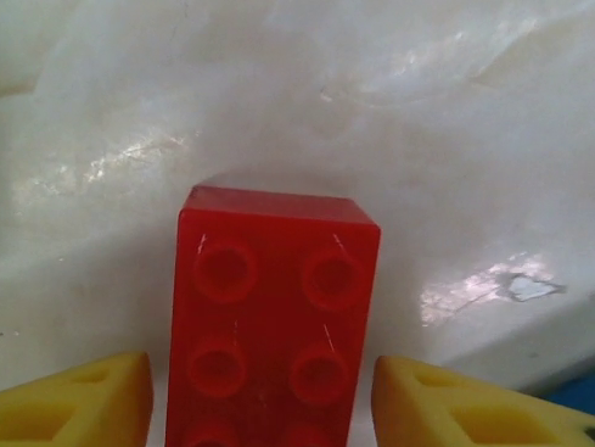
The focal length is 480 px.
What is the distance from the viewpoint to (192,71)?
0.084 m

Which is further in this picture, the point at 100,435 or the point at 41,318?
the point at 41,318

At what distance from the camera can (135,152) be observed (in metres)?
0.087

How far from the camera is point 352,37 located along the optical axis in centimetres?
8.5

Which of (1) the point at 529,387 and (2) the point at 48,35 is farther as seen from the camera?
(1) the point at 529,387

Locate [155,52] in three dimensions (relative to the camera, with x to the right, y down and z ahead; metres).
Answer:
(-0.025, -0.030, 0.082)

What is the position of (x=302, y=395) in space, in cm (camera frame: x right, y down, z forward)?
(0.1, 2.7, 7.6)

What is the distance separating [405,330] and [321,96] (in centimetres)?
5.1

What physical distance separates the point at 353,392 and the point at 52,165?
0.067 metres

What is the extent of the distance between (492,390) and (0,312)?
0.091 metres

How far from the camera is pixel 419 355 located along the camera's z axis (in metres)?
0.104

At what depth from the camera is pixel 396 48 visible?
0.087m

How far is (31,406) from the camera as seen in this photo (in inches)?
2.72

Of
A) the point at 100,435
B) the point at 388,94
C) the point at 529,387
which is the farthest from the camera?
the point at 529,387

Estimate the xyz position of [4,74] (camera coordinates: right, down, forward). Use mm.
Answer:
(-53, -27, 80)

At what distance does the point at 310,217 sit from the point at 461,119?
0.038m

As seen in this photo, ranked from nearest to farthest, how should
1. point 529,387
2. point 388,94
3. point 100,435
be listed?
1. point 100,435
2. point 388,94
3. point 529,387

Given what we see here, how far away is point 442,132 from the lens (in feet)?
0.301

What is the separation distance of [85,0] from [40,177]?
33 mm

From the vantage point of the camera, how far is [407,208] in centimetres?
9.5

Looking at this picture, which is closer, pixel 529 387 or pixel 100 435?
pixel 100 435

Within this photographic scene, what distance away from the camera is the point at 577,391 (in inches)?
4.05
